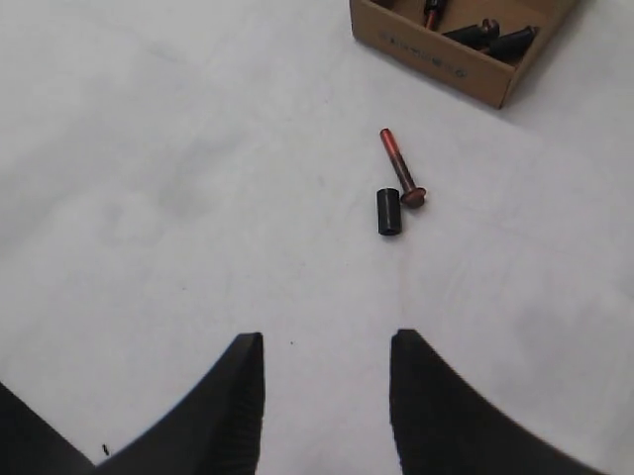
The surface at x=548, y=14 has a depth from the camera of 40 cm.
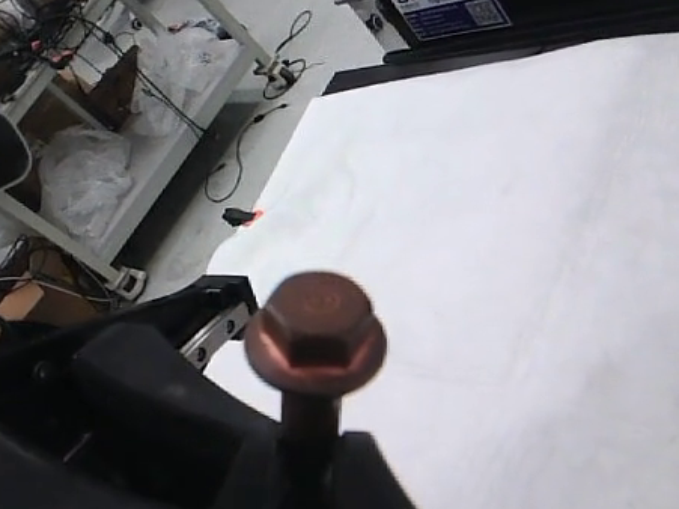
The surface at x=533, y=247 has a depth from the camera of 48 cm.
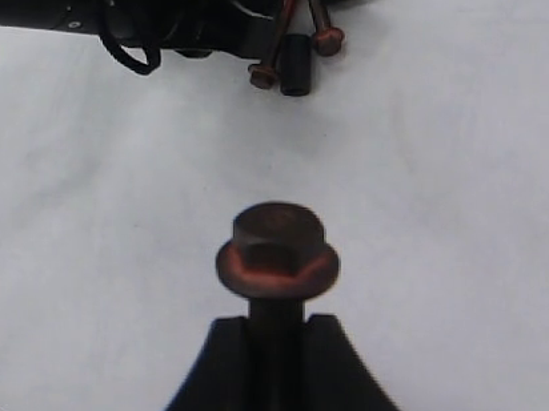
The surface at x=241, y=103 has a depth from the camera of 39 cm.
